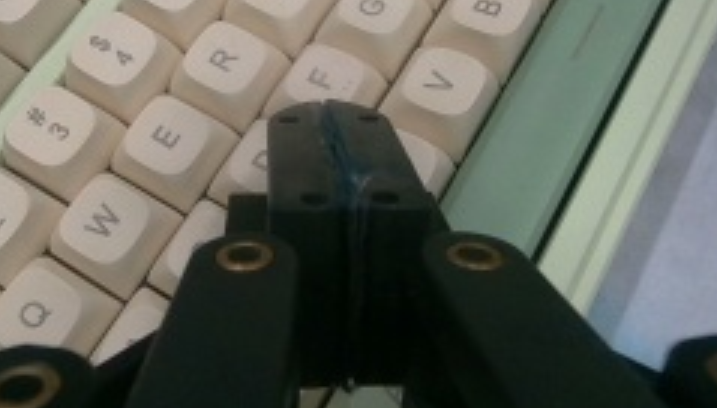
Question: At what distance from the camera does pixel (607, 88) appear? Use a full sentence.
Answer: The photo places pixel (607, 88) at a depth of 12.1 cm.

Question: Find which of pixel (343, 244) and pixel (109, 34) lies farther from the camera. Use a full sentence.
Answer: Comparing how far pixel (343, 244) and pixel (109, 34) are from the camera, the farther is pixel (109, 34).

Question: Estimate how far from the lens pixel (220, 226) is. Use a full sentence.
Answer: In this image, the depth of pixel (220, 226) is roughly 10.8 cm.

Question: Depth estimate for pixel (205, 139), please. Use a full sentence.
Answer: The depth of pixel (205, 139) is 11.5 cm.

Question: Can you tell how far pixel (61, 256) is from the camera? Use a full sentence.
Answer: The distance from the camera to pixel (61, 256) is 10.9 cm.

